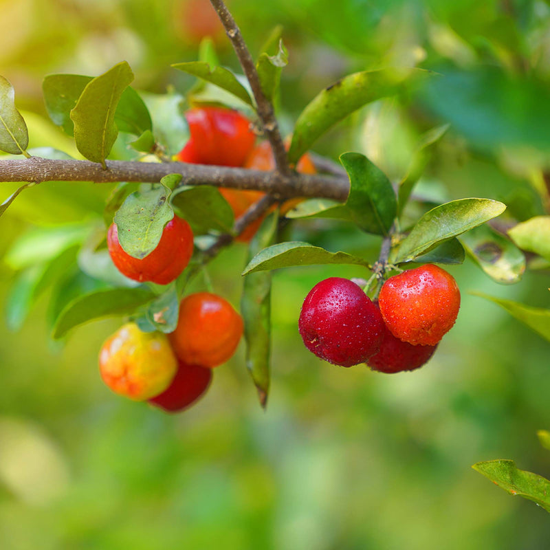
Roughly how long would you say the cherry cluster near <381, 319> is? 4.0 cm.
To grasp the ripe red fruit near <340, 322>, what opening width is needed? 2.2 cm.
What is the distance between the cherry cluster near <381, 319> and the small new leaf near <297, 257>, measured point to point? 2.7 cm.
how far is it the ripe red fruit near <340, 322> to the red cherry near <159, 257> 5.2 cm.
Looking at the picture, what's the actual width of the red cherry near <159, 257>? 2.1 cm.
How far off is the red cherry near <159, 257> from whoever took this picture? 24.4 cm.
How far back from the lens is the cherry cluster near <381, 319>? 23.5 cm.
